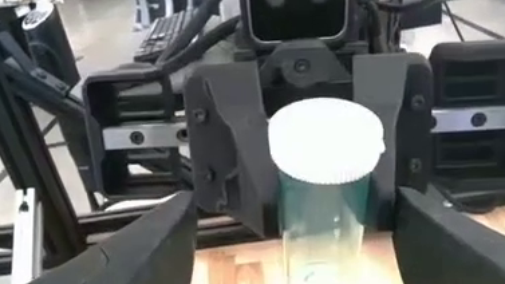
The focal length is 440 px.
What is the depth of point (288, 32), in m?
0.187
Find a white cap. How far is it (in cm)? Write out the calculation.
Location: (324, 131)
Edges: (269, 141), (382, 141)
Apparent size = 382 - 269 = 113 px
Real size ~ 2.5 cm
Distance from the camera = focal length * real size / apparent size = 440 * 2.5 / 113 = 9.7 cm
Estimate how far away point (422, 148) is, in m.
0.164
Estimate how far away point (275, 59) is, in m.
0.173
